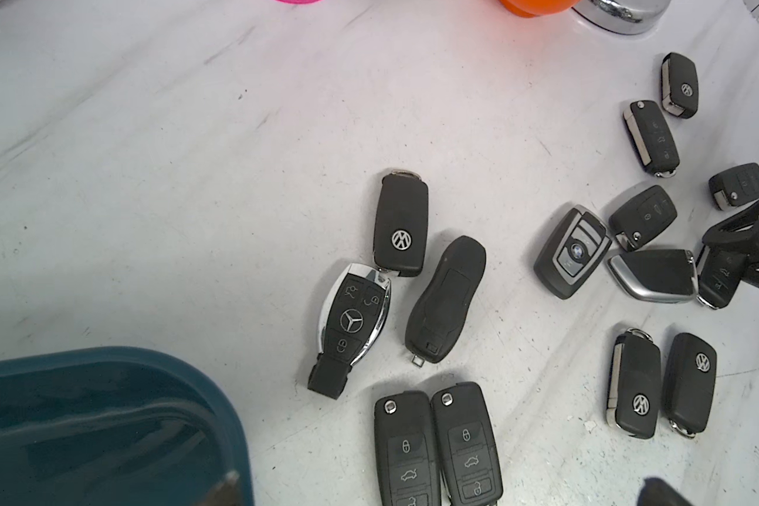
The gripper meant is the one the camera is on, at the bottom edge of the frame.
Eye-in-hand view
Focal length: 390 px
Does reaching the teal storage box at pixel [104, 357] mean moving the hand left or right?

Confirmed: left.

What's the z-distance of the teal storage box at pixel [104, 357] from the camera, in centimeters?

Somewhere near 14.2 centimetres.

